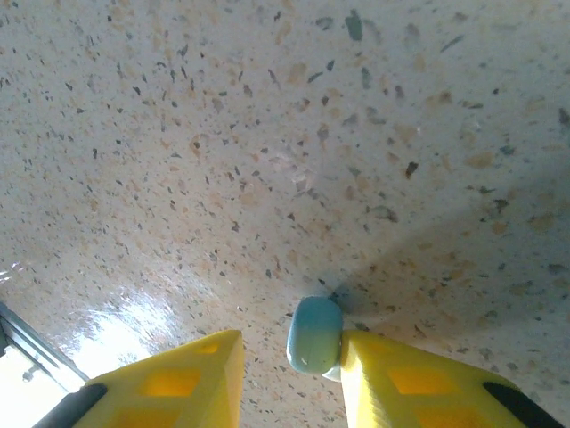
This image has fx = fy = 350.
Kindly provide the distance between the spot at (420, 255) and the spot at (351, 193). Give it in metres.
Approx. 0.021 metres.

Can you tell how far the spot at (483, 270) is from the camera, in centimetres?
Approx. 7.3 centimetres.

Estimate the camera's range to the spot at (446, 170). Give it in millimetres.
Approx. 68 millimetres.

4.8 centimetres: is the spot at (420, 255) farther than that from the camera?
Yes.

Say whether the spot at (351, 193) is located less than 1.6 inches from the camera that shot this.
No.

